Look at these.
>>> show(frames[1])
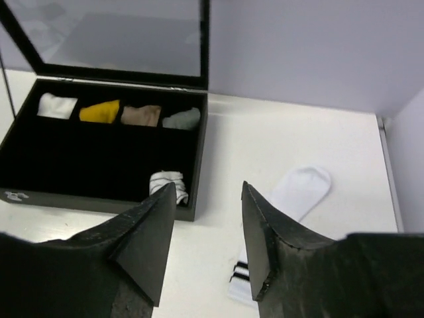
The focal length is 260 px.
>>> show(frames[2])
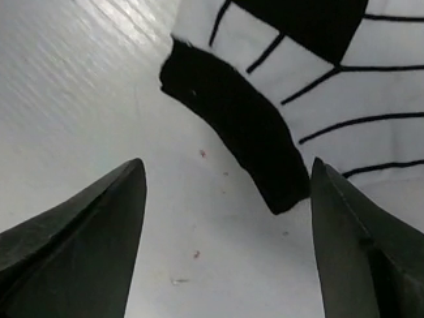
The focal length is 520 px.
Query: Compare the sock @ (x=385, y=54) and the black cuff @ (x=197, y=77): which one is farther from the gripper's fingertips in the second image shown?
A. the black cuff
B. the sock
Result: B.
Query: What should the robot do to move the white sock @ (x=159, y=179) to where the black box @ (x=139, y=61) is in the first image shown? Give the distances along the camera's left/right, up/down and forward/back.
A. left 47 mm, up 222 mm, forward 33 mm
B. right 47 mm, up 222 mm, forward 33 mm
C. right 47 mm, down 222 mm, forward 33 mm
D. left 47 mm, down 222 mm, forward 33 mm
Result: A.
